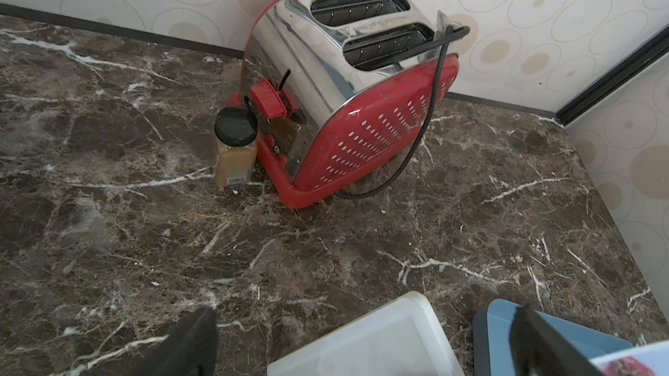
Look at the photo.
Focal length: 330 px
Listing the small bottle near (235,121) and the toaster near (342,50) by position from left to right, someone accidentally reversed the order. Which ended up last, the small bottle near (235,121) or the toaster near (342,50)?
the small bottle
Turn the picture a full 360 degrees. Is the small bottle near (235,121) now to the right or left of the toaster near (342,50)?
left
